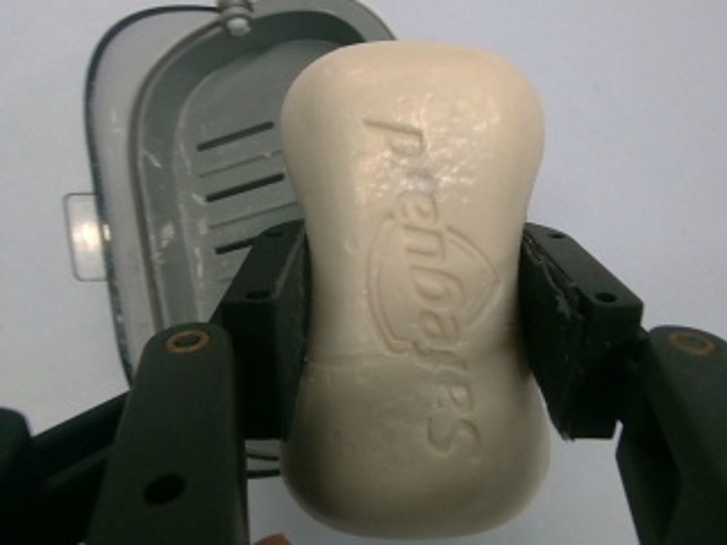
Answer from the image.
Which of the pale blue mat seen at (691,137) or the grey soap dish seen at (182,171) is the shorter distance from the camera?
grey soap dish
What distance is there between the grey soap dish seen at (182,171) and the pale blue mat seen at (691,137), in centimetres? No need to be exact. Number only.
18
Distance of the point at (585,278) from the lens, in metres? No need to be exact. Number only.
0.08
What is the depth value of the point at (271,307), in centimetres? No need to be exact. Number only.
7
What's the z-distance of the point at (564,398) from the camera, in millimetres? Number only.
76
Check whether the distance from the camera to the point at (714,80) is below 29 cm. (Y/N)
Y
